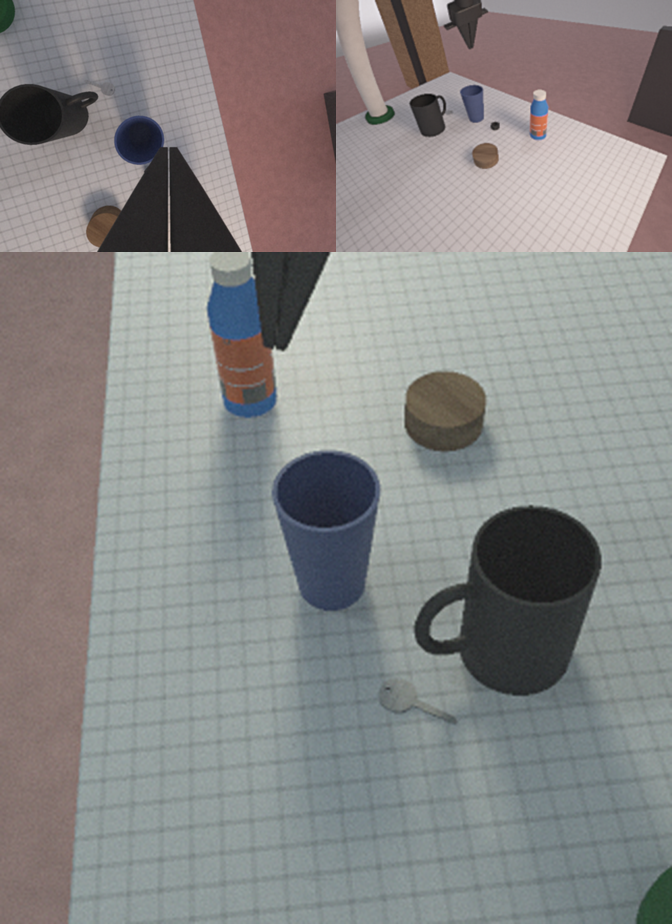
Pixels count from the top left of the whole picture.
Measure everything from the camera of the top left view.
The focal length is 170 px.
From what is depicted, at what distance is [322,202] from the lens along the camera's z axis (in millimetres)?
1527

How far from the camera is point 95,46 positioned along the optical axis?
1.035ft

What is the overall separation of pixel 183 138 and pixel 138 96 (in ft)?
0.414

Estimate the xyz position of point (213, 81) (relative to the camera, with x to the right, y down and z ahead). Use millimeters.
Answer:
(348, -340, 1303)

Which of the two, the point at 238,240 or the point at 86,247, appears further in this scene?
the point at 238,240

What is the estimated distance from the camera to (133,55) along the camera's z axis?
32.7 cm

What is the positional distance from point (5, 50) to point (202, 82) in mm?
358

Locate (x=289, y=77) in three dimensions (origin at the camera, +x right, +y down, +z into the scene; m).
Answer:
(1.007, -0.407, 1.408)

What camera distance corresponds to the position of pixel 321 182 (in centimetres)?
151.6

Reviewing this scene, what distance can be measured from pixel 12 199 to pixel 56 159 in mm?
102

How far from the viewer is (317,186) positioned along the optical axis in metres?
1.510

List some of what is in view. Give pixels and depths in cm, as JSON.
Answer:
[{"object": "key", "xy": [104, 87], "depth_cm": 31.9}, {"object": "cup", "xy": [138, 139], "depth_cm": 33.3}, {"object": "cylinder", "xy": [101, 224], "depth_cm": 30.7}, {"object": "mug", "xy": [43, 113], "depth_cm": 30.0}]

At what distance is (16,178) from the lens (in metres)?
0.305

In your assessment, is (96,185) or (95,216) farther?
(96,185)

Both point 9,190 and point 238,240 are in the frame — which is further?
point 238,240

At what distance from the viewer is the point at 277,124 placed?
1413mm

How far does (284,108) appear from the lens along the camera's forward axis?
4.647 feet

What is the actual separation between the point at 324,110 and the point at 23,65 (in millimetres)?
2001
